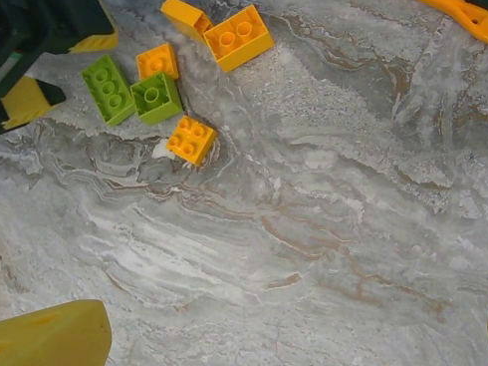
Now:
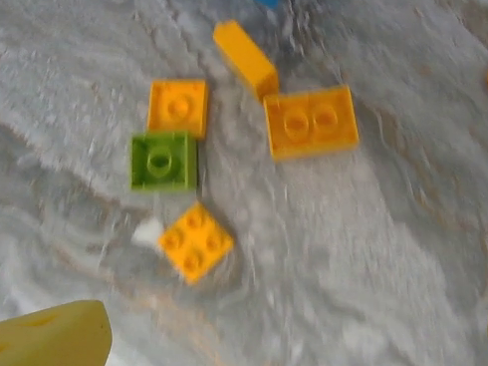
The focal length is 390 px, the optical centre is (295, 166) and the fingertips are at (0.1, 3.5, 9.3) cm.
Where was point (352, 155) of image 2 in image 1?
[275, 50]
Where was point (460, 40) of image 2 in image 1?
out of view
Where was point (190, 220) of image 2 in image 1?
[182, 126]
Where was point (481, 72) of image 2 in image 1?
out of view
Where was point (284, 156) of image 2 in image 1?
[227, 62]
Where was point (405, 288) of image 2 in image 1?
[338, 117]
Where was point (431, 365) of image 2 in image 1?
[373, 159]
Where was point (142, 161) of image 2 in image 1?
[142, 100]
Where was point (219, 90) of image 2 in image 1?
[181, 48]
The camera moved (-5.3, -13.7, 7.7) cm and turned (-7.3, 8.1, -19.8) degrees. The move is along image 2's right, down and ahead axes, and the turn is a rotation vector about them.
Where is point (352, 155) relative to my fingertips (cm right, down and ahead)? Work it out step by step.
Match in image 1: (275, 50)
Lens distortion: small
Corrected for the turn = (275, 50) rotated by (7.3, -8.1, 19.8) degrees = (270, -17)
Disparity in y = -17 - 155 = -172 px
Pixels from centre = -17 - 166 = -183 px
Depth = (focal length · move down - pixels from centre · move ahead) / disparity = (390 · (-13.7) - (-183) · 7.7) / (-172) = (-5343 - (-1409.1)) / (-172) = -3933.9 / (-172) = 22.9 cm
Right of the camera = (x - centre x) · depth / focal length = (352 - 295) · 22.9 / 390 = 3.3 cm
Down from the camera = (y - centre y) · depth / focal length = (155 - 166) · 22.9 / 390 = -0.6 cm
Offset = (right, down, depth) - fingertips = (3.3, -0.6, 22.9) - (0.1, 3.5, 9.3) = (3.2, -4.1, 13.6) cm
Is that point where the fingertips would close? no
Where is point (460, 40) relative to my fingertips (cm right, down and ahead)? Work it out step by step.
Match in image 1: out of view, so can't triangulate
Depth ≈ 24.1 cm
Right of the camera ≈ 10.3 cm
Down from the camera ≈ -7.9 cm
Offset = (right, down, depth) - fingertips = (10.3, -7.9, 24.1) - (0.1, 3.5, 9.3) = (10.2, -11.4, 14.8) cm
Is that point where the fingertips would close? no
